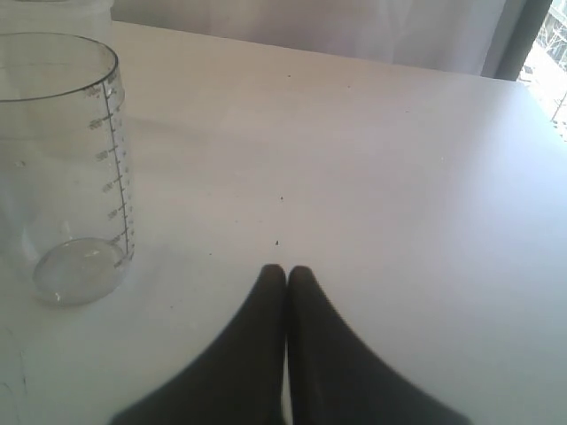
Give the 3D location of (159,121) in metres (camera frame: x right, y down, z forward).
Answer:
(-0.125, -0.073, 0.446)

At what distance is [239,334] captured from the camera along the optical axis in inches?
3.28

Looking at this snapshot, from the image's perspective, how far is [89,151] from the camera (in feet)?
0.698

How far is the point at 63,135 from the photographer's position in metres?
0.198

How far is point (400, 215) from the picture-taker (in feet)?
1.172

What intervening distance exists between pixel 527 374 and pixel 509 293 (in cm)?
6.3

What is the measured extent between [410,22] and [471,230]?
1.370 ft

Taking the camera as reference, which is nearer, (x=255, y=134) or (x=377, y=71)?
(x=255, y=134)

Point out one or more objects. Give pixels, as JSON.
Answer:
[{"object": "empty clear measuring cup", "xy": [66, 177]}]

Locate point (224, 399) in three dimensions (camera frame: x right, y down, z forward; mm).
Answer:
(-8, 28, 61)

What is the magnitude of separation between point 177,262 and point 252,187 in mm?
103

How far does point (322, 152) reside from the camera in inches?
16.79

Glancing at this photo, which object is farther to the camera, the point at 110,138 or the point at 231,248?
the point at 231,248

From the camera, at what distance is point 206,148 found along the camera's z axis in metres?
0.413

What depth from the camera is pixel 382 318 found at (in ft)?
0.881

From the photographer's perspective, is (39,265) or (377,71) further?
(377,71)

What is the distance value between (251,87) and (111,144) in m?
0.342

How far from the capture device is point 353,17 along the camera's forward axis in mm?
664
